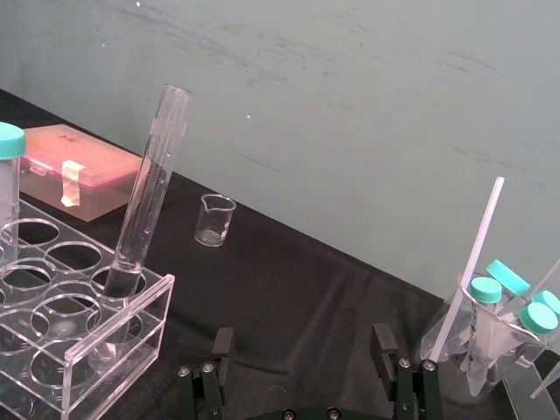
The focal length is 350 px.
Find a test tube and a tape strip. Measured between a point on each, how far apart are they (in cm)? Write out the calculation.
Test tube: at (168, 129), depth ≈ 18.5 cm
Tape strip: at (71, 168), depth ≈ 33.6 cm
Gap across the image ≈ 14.6 cm
Depth gap = 33.6 - 18.5 = 15.1 cm
Straight-line distance = √(gap across the image² + depth gap²) = √(14.6² + 15.1²) = 21.0 cm
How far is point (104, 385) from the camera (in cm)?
21.1
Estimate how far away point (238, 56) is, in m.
0.720
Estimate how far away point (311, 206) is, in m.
0.777
